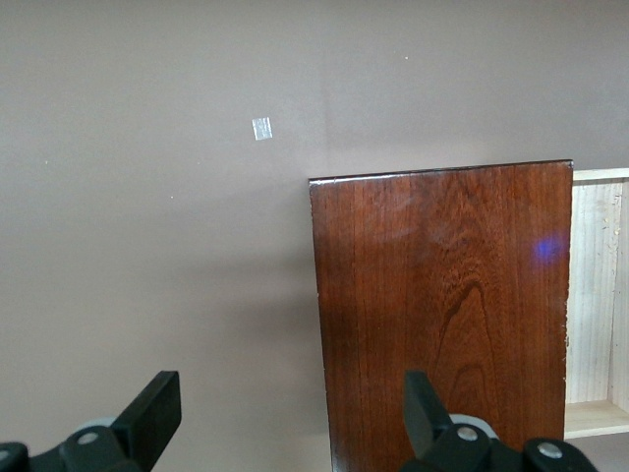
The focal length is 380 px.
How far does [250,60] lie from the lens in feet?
1.719

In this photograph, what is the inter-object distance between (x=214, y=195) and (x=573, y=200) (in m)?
0.469

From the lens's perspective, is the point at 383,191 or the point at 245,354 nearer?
the point at 383,191

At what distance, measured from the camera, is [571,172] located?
0.363 m

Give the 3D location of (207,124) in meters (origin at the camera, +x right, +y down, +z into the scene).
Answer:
(-0.155, -0.163, 0.535)

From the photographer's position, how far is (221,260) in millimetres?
567

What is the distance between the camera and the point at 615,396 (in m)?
0.501

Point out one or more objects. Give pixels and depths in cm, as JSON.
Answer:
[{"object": "box", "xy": [442, 306], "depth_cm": 37.6}]

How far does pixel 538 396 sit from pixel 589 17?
0.524 m

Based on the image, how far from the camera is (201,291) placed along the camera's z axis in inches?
22.58

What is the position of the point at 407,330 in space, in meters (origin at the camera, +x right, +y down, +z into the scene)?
(0.089, 0.090, 0.378)

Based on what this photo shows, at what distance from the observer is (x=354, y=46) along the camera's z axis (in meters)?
0.528

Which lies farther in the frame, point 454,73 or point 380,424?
point 454,73

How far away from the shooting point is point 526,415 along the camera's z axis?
40.1cm

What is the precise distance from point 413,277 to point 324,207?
11.0 centimetres

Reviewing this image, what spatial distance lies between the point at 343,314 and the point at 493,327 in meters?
0.155

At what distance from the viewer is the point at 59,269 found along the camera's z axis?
55.8 centimetres

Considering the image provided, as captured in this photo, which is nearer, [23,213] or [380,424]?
[380,424]
